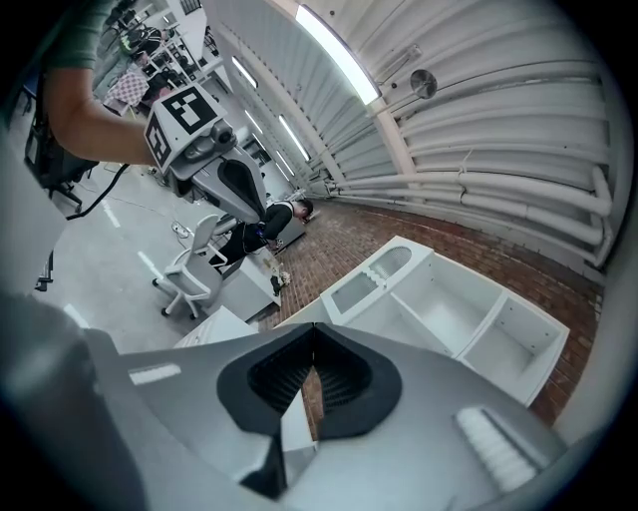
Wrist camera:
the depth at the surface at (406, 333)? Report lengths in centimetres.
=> 67.3 centimetres
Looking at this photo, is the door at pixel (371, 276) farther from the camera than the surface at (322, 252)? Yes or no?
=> No
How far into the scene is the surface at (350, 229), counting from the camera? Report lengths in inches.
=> 81.3 inches
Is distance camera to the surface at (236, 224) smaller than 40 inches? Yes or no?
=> No
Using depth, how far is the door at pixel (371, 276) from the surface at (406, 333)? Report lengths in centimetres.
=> 36.4 centimetres
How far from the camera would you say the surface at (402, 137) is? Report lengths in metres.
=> 1.262 metres
